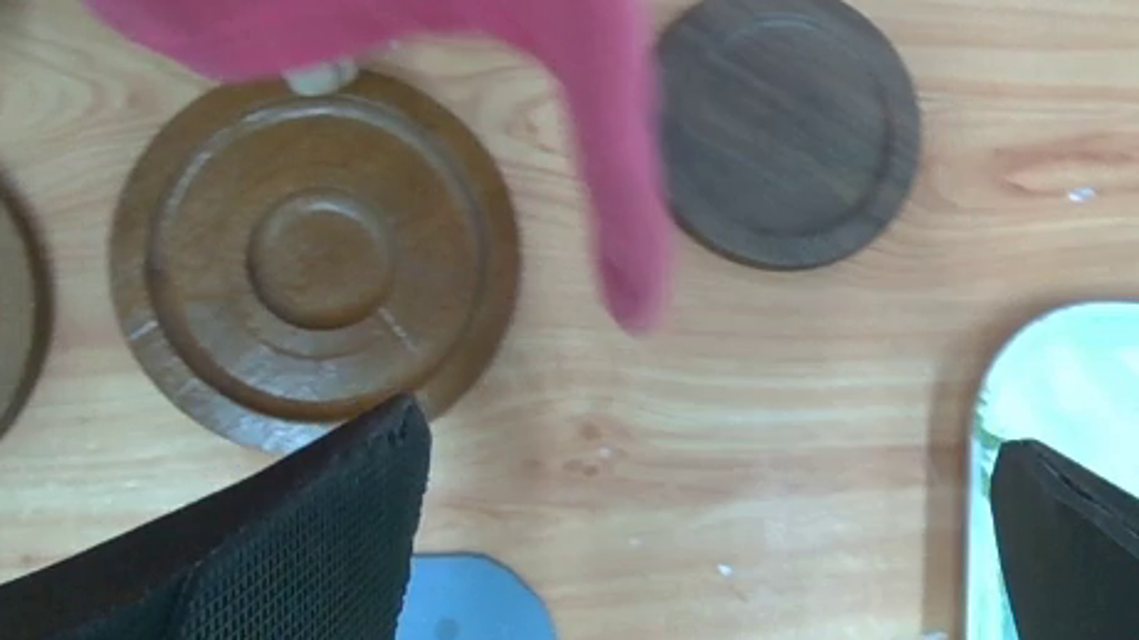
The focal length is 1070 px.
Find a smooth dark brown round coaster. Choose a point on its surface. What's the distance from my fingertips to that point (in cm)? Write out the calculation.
Where the fingertips would meet: at (708, 450), depth: about 14.9 cm
Smooth dark brown round coaster: at (312, 221), depth: about 29.9 cm
Forward = object depth - fingertip depth = 29.9 - 14.9 = 15.0 cm
Right of the fingertips: about -11.2 cm
Down from the fingertips: about -4.6 cm
Straight-line distance = sqrt(forward^2 + right^2 + down^2) = sqrt(15.0^2 + (-11.2)^2 + (-4.6)^2) = 19.3 cm
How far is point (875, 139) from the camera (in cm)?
33.6
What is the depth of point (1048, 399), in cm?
34.2
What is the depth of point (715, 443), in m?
0.323
